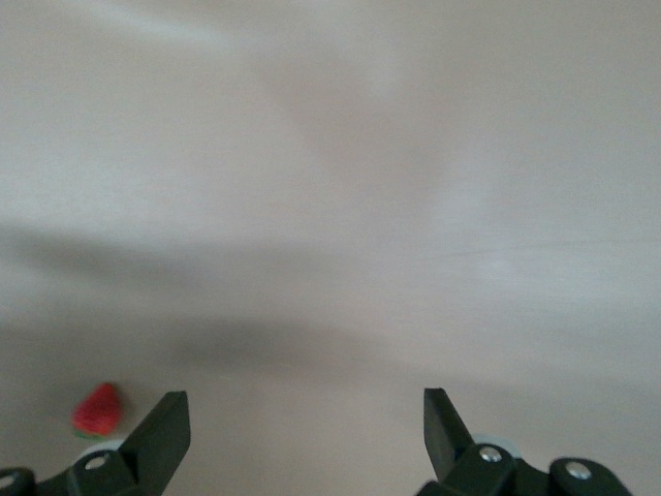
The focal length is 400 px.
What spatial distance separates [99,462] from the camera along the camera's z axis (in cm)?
10.3

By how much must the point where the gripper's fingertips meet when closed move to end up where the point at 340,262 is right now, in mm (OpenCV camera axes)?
(16, -50, 140)

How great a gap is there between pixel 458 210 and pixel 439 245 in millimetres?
30

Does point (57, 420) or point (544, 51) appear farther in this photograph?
point (57, 420)

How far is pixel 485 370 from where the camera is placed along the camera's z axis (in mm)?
295

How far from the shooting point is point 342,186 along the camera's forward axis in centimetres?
30.5

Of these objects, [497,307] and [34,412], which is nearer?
[497,307]

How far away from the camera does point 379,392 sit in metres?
0.300

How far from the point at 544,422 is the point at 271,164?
11.08 inches

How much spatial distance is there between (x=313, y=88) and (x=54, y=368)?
30.3 centimetres

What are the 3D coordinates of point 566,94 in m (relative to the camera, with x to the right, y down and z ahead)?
(0.174, -0.115, 0.294)

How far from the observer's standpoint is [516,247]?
295 mm

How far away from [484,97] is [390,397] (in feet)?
0.774

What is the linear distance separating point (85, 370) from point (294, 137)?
248 millimetres

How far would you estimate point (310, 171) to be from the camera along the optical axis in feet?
1.008

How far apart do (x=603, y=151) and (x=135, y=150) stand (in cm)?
35.8

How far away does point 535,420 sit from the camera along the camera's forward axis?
29.3 centimetres

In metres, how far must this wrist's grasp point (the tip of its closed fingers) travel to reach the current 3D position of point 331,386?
0.146

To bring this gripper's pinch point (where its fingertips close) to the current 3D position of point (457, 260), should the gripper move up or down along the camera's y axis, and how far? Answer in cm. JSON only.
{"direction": "up", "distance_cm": 5.1}

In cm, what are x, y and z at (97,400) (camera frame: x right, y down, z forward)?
(-18.3, 11.7, 30.8)

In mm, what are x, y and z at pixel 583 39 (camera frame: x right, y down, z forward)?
(186, -156, 294)

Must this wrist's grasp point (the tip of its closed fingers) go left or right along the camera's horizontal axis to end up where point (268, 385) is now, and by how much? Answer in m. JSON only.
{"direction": "left", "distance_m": 0.039}

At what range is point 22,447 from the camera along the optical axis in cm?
31.8

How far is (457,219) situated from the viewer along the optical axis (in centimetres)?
29.9

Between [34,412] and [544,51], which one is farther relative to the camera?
[34,412]
